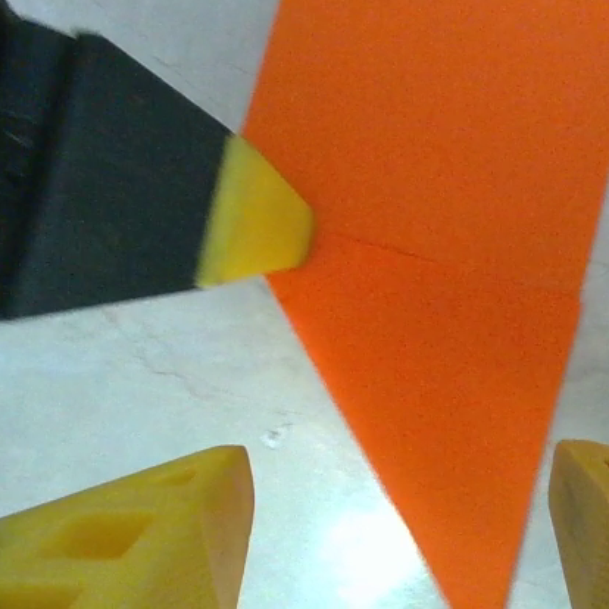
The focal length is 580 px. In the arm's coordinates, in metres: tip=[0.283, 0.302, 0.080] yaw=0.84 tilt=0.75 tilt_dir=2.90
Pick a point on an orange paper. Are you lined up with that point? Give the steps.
Orange paper: pixel (450, 61)
Spot straight below the gripper: (502, 432)
Gap right in the image ≈ -0.008 m
Gap up in the image ≈ 0.107 m
Image right, in the arm's axes = (cos(yaw), sin(yaw)) = (cos(0.84), sin(0.84)) = (0.667, 0.745)
Image up, in the arm's axes = (-sin(yaw), cos(yaw)) = (-0.745, 0.667)
Move = gap right × image right + gap up × image up = -0.008 × (0.667, 0.745) + 0.107 × (-0.745, 0.667) = (-0.085, 0.065) m
New position = tip + move = (0.283, 0.302) + (-0.085, 0.065) = (0.198, 0.367) m
Distance to move = √((-0.085)² + 0.065²) = 0.107 m
Lined up (within 0.02 m)? 0.107 ≥ 0.02, so no
